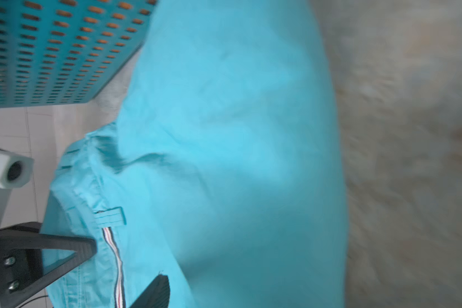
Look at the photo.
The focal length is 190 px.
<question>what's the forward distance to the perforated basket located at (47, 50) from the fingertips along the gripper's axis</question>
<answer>Approx. 4.2 inches</answer>
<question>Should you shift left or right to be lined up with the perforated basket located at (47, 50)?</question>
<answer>Left</answer>
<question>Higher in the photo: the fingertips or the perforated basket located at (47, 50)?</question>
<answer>The perforated basket located at (47, 50)</answer>
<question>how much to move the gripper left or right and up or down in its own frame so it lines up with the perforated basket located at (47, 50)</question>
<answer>5.6 inches left; 4.0 inches up</answer>
